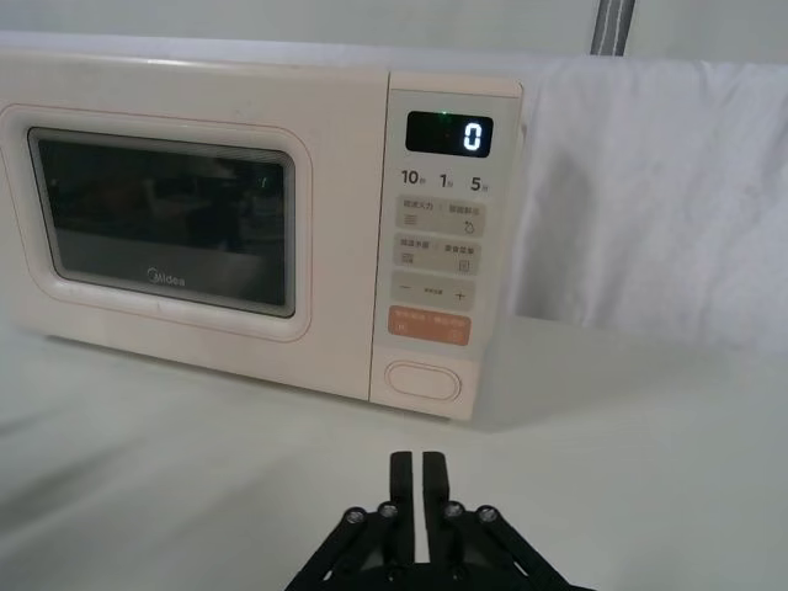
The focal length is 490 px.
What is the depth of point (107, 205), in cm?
37.9
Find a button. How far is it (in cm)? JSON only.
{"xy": [422, 381], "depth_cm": 36.6}
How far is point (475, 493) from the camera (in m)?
0.325
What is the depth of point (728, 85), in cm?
53.0
